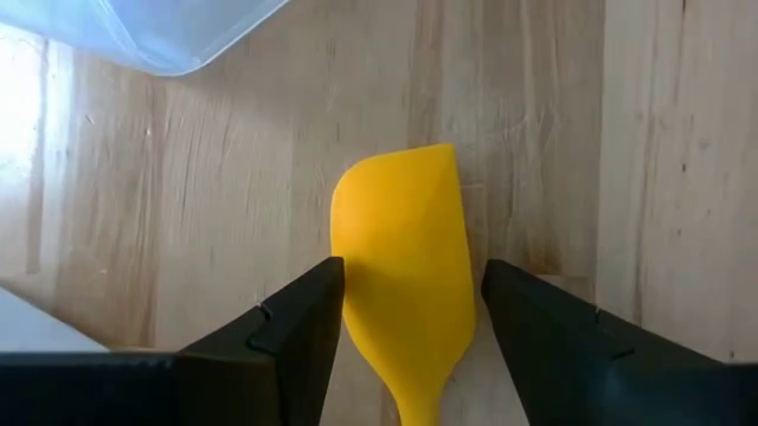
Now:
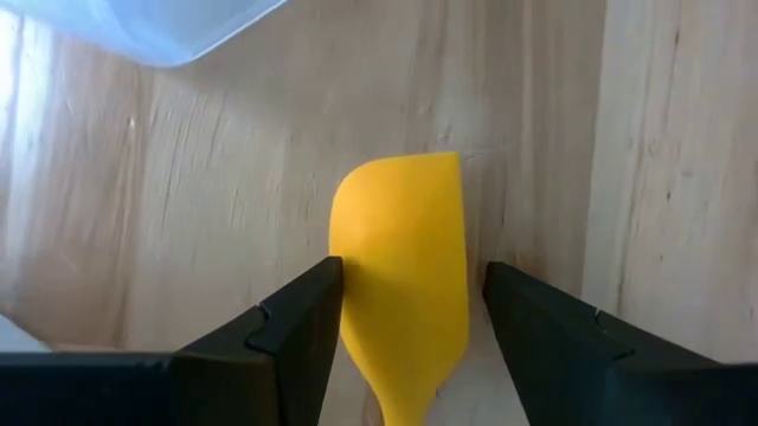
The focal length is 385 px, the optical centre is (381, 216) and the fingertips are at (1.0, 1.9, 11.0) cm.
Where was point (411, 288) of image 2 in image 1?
[415, 285]
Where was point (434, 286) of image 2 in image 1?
[437, 283]
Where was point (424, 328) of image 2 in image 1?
[429, 321]
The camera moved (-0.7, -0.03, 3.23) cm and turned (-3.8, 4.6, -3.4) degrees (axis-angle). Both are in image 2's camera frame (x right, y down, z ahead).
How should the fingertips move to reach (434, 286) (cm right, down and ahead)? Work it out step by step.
Match in image 1: (437, 283)
Lens distortion: small
With the camera's turn undone = (437, 283) rotated by (3.8, -4.6, 3.4) degrees = (402, 259)
Shift in x = 402 - 434 = -32 px
Pixels from centre = 402 - 381 = 21 px
Depth = (focal length * move right - pixels from centre * move ahead) / shift = (385 * (-0.7) - 21 * 3.23) / (-32) = (-269.5 - 67.83) / (-32) = -337.33 / (-32) = 10.5 cm
Right of the camera = (x - centre x) * depth / focal length = (434 - 381) * 10.5 / 385 = 1.4 cm
Down from the camera = (y - centre y) * depth / focal length = (286 - 216) * 10.5 / 385 = 1.9 cm
From the fingertips = (right, down, depth) - fingertips = (1.4, 1.9, 10.5) - (1.0, 1.9, 11.0) = (0.4, 0.0, -0.5) cm
Would the fingertips close on that exact spot? yes
